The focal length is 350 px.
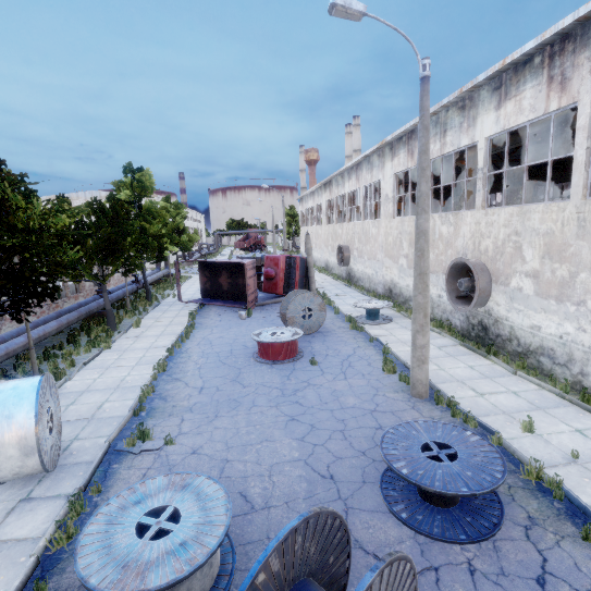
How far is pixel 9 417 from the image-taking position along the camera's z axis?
6607mm

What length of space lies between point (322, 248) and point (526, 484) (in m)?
36.1

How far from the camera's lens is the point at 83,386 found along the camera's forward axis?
1179 centimetres

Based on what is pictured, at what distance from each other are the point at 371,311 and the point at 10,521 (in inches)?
613

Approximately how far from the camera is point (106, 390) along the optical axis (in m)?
11.5

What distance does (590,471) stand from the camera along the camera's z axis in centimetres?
700

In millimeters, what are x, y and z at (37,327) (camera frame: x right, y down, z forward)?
(-11938, 1450, 15905)

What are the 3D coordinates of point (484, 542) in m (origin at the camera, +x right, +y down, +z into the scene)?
(2.94, 3.84, 5.55)

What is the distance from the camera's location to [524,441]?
7968 mm

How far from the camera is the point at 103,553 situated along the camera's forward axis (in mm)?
4558

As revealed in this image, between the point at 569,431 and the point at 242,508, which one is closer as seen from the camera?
the point at 242,508

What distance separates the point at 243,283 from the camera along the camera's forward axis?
79.3 ft

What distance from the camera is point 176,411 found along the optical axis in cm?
988

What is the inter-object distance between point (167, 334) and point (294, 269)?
10.6 meters

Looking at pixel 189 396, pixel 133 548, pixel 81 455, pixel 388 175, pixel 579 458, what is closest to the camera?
pixel 133 548

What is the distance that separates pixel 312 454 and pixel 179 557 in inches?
151

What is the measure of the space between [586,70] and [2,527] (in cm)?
1642

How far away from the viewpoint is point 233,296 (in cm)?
2488

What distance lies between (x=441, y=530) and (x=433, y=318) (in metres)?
13.0

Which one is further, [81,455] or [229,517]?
[81,455]

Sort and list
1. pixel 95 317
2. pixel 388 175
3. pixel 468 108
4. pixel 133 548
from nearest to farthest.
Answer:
pixel 133 548 → pixel 468 108 → pixel 95 317 → pixel 388 175

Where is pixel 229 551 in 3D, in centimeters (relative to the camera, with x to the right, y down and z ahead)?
(-104, 397, 547)
